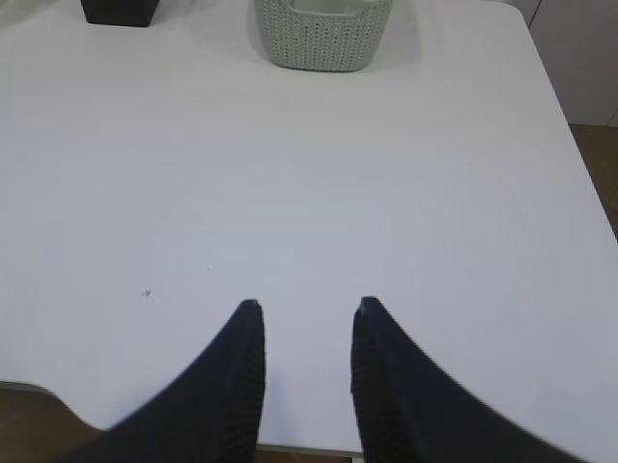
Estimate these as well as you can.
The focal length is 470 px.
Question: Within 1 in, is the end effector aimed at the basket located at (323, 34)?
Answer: no

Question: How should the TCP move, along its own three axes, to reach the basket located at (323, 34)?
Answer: 1.0 in to the right; 1.5 in up; 16.6 in forward

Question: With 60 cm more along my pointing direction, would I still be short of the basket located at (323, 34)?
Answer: no

